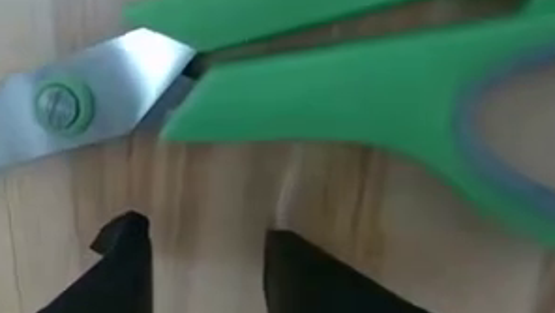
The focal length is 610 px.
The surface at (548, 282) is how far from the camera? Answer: Roughly 110 mm from the viewpoint.
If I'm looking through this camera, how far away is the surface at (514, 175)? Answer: That's 100 mm.
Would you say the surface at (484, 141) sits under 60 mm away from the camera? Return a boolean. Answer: False
